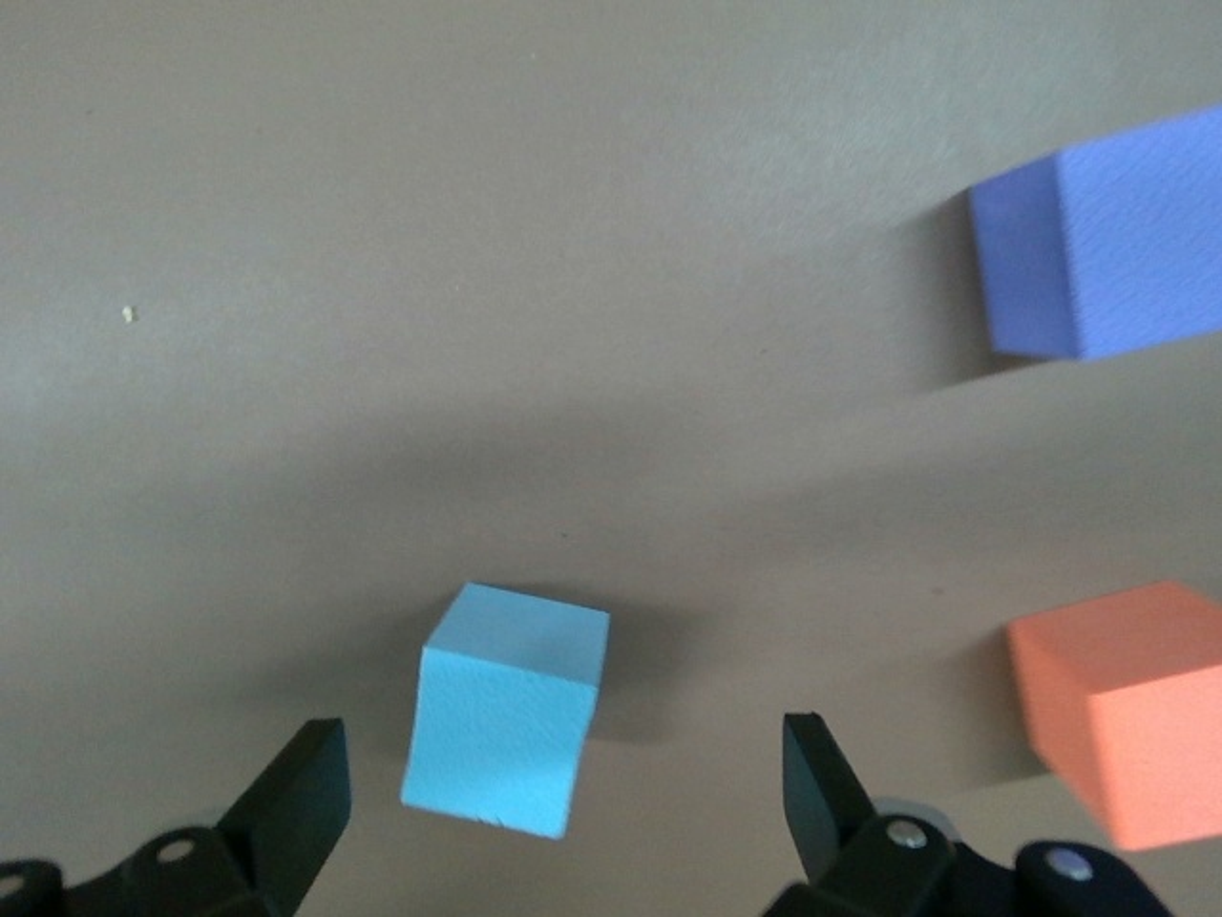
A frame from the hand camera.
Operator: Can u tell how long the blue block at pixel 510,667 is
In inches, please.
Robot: 3.1
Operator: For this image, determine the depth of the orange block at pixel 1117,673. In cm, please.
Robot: 24.4
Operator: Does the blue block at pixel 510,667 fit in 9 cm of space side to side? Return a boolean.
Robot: True
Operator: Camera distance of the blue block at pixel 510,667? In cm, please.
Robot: 22.8
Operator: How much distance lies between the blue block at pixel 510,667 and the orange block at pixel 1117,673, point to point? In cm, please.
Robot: 20.1
